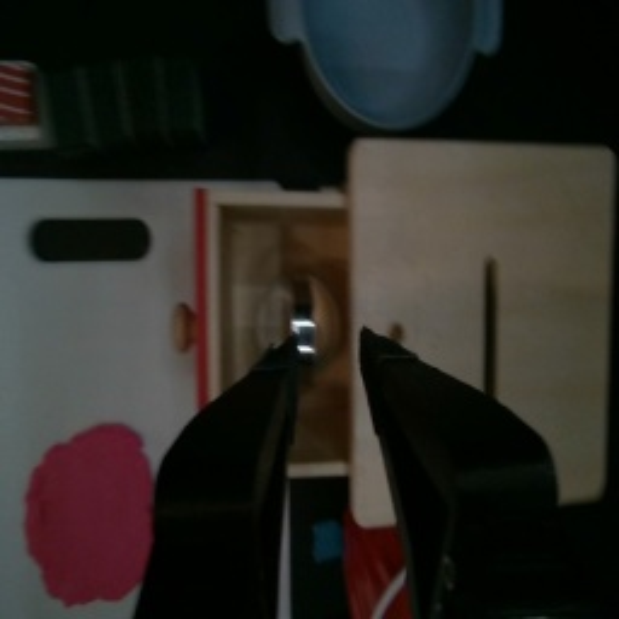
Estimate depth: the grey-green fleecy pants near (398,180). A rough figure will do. Grey-green fleecy pants not found
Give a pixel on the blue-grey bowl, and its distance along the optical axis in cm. (380,56), 31cm
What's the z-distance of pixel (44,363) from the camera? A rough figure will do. ~27cm
